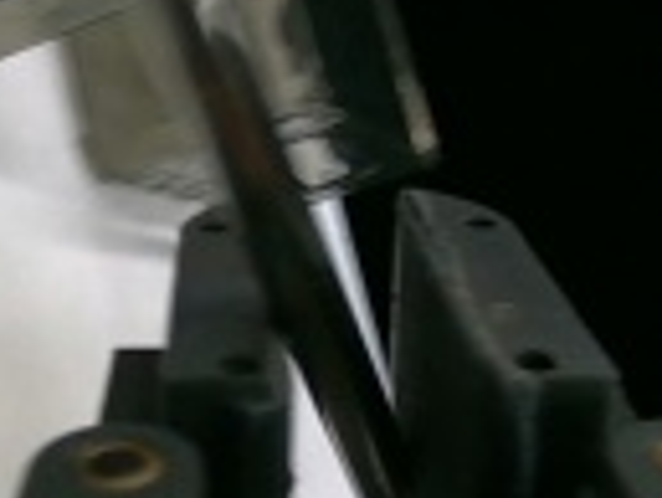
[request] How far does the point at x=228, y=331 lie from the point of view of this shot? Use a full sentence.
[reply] The point at x=228, y=331 lies at roughly 8.7 centimeters from the camera.
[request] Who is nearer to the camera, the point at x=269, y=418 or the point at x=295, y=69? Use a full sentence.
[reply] In the depth comparison of the point at x=269, y=418 and the point at x=295, y=69, the closer one is the point at x=269, y=418.
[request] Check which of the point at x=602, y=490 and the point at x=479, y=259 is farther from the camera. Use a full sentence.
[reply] Ranking the point at x=602, y=490 and the point at x=479, y=259 by depth, the farther comes out as the point at x=479, y=259.
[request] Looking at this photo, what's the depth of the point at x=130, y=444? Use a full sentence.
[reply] In this image, the depth of the point at x=130, y=444 is roughly 7.4 centimeters.
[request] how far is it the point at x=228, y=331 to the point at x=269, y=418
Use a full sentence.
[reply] The actual distance between the point at x=228, y=331 and the point at x=269, y=418 is close to 1.1 centimeters.
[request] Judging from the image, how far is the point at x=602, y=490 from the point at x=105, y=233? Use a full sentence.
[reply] The distance of the point at x=602, y=490 from the point at x=105, y=233 is about 27.3 centimeters.
